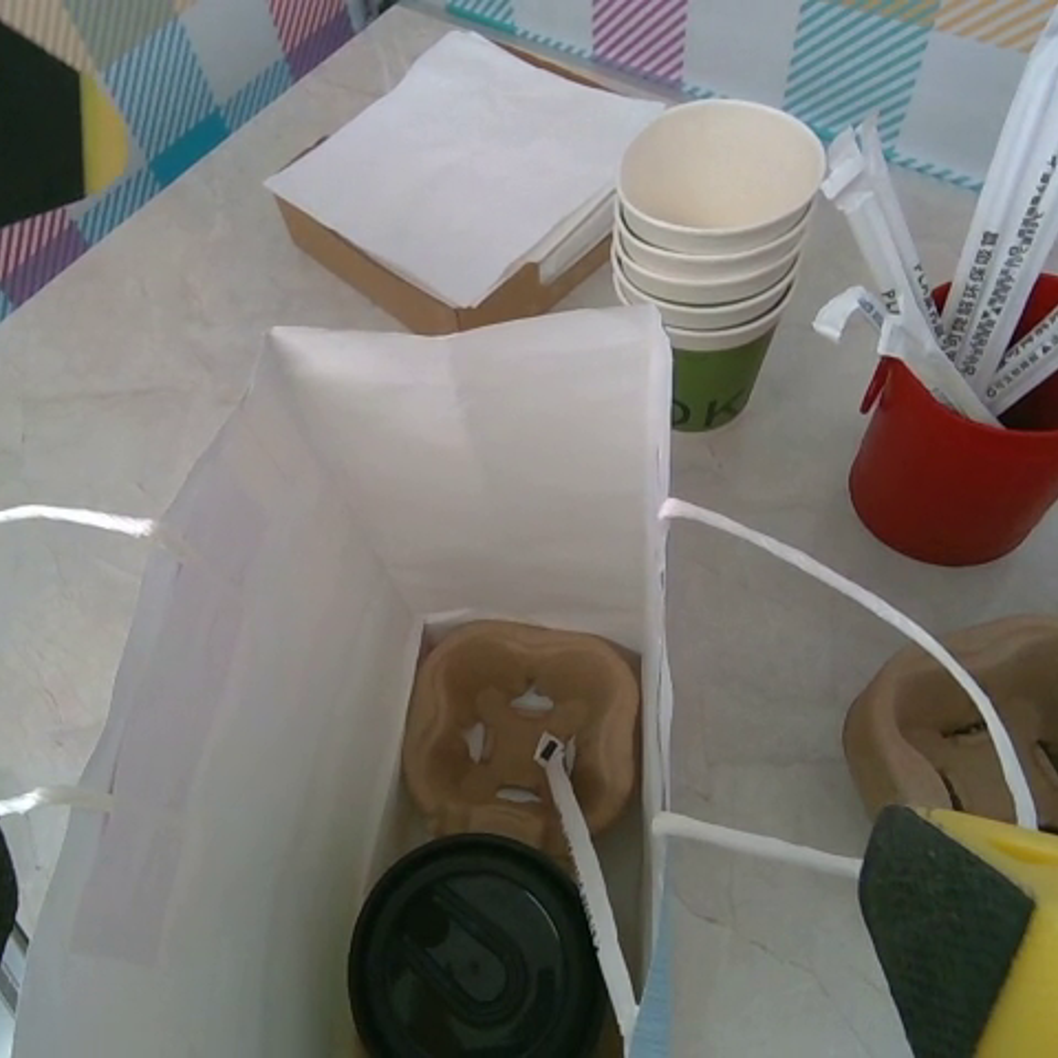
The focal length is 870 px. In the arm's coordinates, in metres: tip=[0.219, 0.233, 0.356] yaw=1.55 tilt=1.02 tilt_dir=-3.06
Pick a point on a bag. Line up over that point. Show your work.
Bag: pixel (395, 486)
Going straight down, the gripper lands at: (542, 992)
Error right in the picture ≈ -0.037 m
Error up in the picture ≈ 0.158 m
Picture right, in the arm's axes = (cos(yaw), sin(yaw)) = (cos(1.55), sin(1.55)) = (0.021, 1.000)
Picture up, in the arm's axes = (-sin(yaw), cos(yaw)) = (-1.000, 0.021)
Move = error right * picture right + error up * picture up = -0.037 * (0.021, 1.000) + 0.158 * (-1.000, 0.021) = (-0.159, -0.034) m
Goal = tip + move = (0.219, 0.233) + (-0.159, -0.034) = (0.060, 0.199) m
Length of the move = sqrt((-0.159)^2 + (-0.034)^2) = 0.163 m
Lined up before the move (within 0.02 m)? 0.163 >= 0.02, so no
